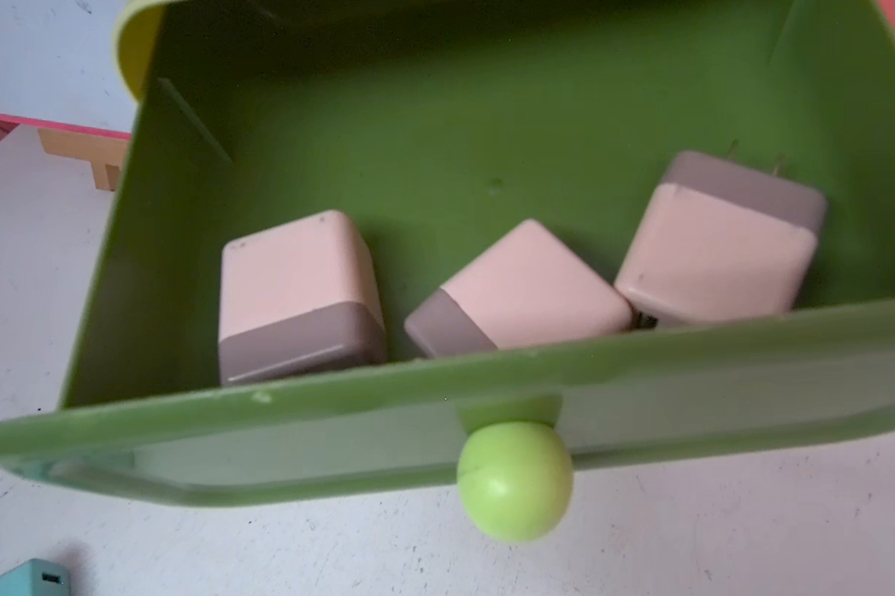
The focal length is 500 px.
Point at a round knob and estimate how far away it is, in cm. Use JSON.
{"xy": [515, 480], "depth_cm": 9.1}
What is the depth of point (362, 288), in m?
0.137
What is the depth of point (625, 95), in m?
0.156
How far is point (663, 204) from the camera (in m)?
0.129
